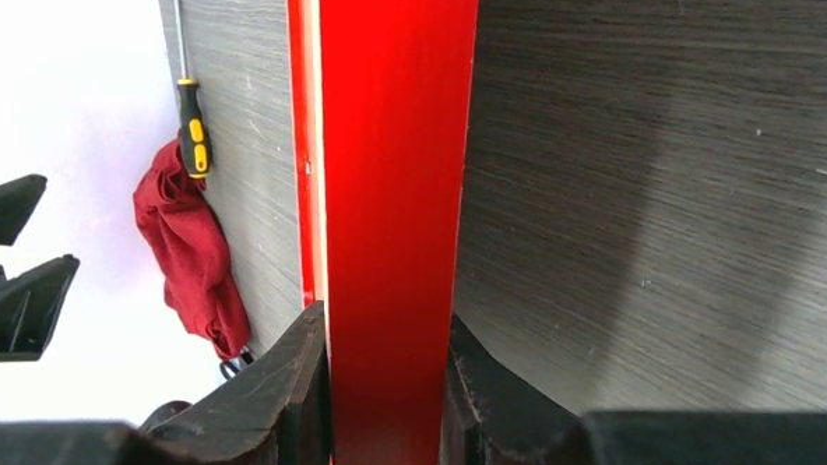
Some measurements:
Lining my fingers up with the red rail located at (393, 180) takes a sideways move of 2 mm right.
